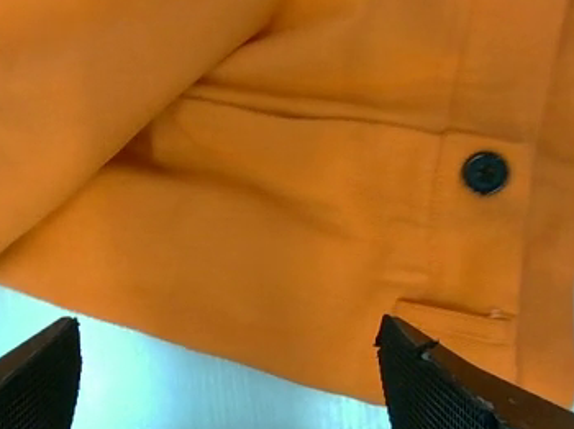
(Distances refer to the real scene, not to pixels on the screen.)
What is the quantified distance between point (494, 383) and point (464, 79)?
24.4 cm

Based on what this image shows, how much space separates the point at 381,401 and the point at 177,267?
0.13m

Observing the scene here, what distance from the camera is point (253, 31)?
325 mm

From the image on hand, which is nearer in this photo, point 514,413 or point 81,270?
point 514,413

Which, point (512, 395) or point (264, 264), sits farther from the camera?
point (264, 264)

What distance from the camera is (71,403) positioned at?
0.449 ft

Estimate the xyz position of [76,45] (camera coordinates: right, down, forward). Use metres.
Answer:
(-0.107, -0.086, 0.320)

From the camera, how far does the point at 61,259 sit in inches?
13.06

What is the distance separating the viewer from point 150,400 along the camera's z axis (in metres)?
0.35

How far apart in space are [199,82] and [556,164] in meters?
0.18

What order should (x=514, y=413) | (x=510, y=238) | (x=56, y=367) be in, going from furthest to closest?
(x=510, y=238) → (x=56, y=367) → (x=514, y=413)

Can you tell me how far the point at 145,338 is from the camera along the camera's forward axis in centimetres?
34.6

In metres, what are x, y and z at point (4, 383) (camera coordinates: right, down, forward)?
(-0.045, 0.027, 0.098)

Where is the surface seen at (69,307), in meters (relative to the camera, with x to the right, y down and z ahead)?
(-0.117, 0.050, 0.336)

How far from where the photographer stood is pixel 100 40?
0.32m

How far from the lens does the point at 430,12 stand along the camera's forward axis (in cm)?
32.5

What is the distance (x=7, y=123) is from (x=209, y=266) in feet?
0.40

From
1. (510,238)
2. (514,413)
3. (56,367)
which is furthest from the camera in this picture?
(510,238)

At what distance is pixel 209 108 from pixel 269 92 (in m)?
0.03

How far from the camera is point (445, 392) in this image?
10.6 cm

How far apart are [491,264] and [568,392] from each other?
73 mm

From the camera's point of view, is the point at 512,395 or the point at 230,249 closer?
the point at 512,395

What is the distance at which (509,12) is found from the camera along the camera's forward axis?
0.32 m
